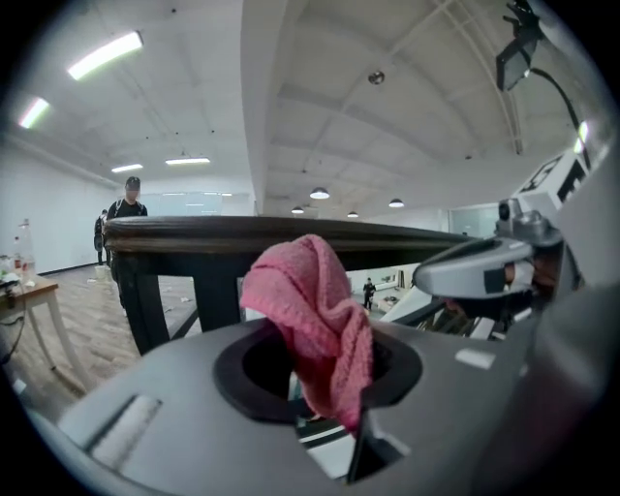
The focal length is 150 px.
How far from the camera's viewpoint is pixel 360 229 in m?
0.24

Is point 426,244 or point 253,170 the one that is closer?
point 426,244

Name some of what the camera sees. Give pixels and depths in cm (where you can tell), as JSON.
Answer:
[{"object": "handrail", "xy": [242, 232], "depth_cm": 17.9}, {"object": "cloth", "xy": [315, 315]}]

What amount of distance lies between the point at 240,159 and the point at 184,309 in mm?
4456

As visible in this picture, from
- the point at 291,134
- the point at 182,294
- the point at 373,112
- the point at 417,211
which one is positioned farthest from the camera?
the point at 417,211

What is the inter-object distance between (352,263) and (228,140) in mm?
4730

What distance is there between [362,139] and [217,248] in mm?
4434

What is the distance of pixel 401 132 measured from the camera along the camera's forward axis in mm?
2822

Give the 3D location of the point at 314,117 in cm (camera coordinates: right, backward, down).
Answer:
(4.6, -267.8, -277.9)

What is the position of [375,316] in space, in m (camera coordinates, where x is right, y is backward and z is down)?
(3.040, -6.259, 3.603)

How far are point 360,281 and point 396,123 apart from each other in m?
8.96

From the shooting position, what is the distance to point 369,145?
352.3 centimetres

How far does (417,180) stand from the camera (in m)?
4.77

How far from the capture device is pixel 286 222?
0.671 feet

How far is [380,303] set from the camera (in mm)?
6790

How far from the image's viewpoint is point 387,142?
10.797ft

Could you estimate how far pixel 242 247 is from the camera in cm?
18.0

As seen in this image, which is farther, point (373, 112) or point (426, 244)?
point (373, 112)
